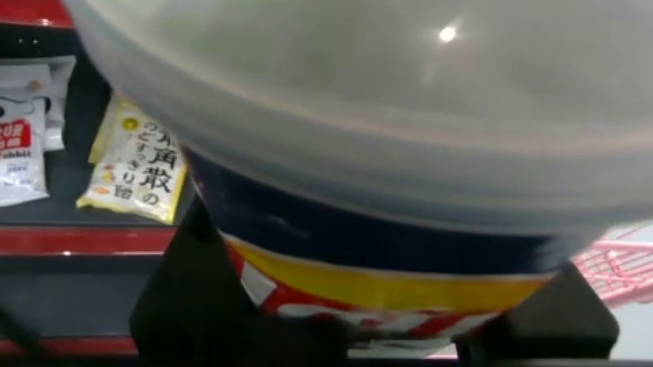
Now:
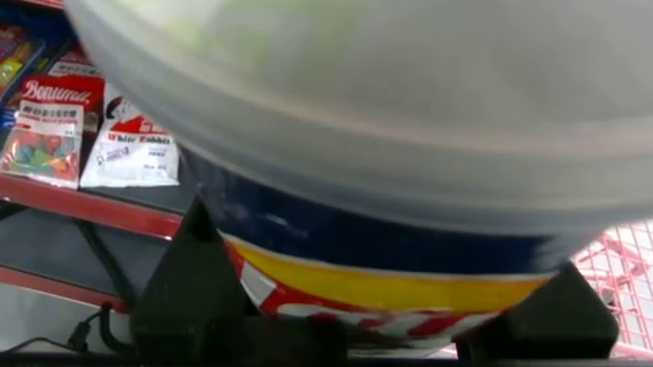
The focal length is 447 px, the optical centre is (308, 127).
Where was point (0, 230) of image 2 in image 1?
out of view
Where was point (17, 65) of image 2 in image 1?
out of view
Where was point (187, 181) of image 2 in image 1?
[58, 191]
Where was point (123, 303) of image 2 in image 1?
[10, 346]
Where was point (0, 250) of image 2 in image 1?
out of view
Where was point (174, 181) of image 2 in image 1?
[43, 193]
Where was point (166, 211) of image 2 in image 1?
[38, 225]
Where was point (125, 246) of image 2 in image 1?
[2, 284]
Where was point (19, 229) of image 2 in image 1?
out of view
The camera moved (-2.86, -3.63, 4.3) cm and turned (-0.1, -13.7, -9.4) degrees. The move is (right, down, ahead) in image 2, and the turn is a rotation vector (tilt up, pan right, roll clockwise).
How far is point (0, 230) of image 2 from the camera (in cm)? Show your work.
In image 1: out of view, so can't triangulate
Depth by eye ≈ 100.5 cm
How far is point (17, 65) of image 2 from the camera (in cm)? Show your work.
In image 1: out of view, so can't triangulate
Depth by eye ≈ 71.1 cm
